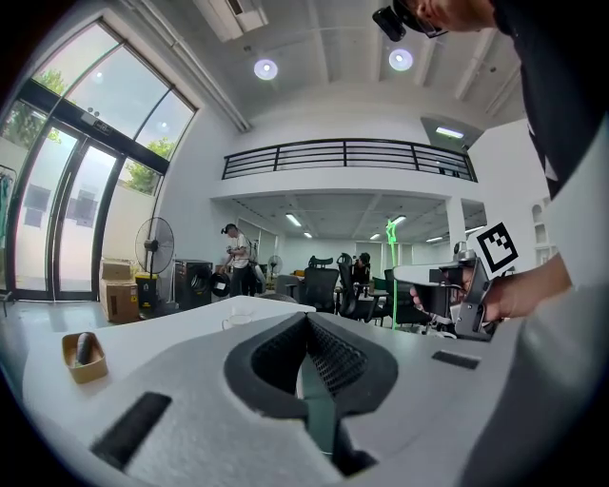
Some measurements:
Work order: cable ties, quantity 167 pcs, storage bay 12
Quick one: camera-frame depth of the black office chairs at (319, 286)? 6.5 feet
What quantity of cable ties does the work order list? 167 pcs
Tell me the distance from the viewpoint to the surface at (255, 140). 11.3 feet
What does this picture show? A wide-angle view from a gripper over a white table in a bright, high-ceilinged room, with a person holding a device at the right and other people, office chairs and a fan in the background.
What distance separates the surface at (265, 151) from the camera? 10.7 feet
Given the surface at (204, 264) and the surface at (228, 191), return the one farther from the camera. The surface at (228, 191)
